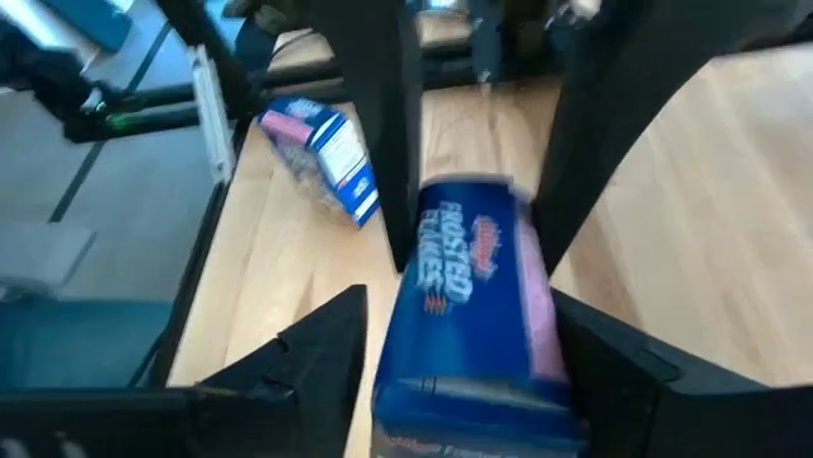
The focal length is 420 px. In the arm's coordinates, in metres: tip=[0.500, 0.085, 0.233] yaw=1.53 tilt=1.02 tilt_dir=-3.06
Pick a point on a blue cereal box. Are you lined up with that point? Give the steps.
Blue cereal box: at (309, 129)
Going straight down, the gripper lands at: (456, 300)
Error right in the picture ≈ -0.116 m
Error up in the picture ≈ 0.207 m
Picture right, in the arm's axes = (cos(yaw), sin(yaw)) = (cos(1.53), sin(1.53)) = (0.041, 0.999)
Picture up, in the arm's axes = (-sin(yaw), cos(yaw)) = (-0.999, 0.041)
Move = error right · picture right + error up · picture up = -0.116 · (0.041, 0.999) + 0.207 · (-0.999, 0.041) = (-0.212, -0.107) m
Goal = tip + move = (0.500, 0.085) + (-0.212, -0.107) = (0.288, -0.022) m
Length of the move = √((-0.212)² + (-0.107)²) = 0.237 m
Lined up (within 0.02 m)? 0.237 ≥ 0.02, so no
